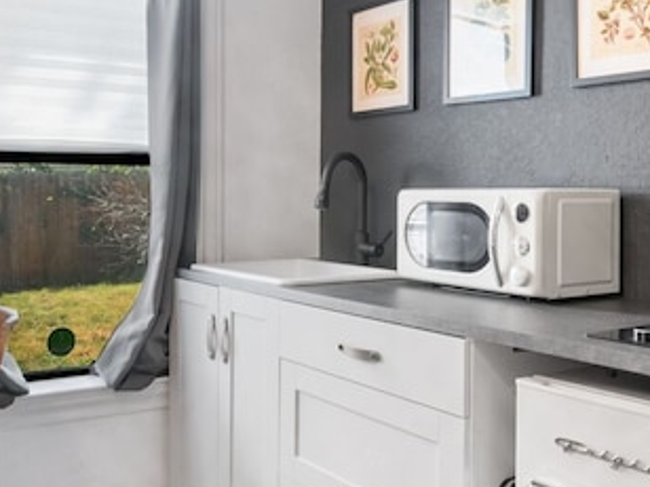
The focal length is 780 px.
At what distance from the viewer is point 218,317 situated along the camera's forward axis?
250cm

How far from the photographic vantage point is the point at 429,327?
177 centimetres

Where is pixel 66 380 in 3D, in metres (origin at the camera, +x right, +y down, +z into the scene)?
(-0.90, 0.48, 2.65)

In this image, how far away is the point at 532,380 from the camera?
1571 mm

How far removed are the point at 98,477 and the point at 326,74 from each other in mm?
1751

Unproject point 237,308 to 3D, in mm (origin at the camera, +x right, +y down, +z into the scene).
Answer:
(-276, 202, 2415)

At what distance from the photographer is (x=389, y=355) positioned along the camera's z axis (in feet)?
6.15

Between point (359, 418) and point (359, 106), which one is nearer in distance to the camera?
point (359, 418)

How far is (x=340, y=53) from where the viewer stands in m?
3.05

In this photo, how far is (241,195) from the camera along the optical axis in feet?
9.66

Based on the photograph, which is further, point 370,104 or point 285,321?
point 370,104

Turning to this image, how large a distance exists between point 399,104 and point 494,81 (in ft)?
1.34

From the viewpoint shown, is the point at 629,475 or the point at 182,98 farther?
the point at 182,98

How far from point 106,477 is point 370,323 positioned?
1.29 m

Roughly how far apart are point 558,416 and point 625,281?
0.78 metres

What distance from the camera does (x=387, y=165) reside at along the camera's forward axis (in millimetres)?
2877

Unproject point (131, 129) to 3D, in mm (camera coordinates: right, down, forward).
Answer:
(-699, -413, 2741)

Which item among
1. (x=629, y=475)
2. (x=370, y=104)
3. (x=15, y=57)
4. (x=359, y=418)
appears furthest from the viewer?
(x=370, y=104)

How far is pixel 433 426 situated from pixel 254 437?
0.74 meters

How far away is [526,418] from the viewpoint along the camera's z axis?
61.8 inches

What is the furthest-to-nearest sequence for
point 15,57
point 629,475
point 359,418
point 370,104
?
1. point 370,104
2. point 15,57
3. point 359,418
4. point 629,475

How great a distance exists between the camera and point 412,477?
1.84 metres

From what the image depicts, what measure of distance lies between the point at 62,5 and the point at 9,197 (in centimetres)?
69
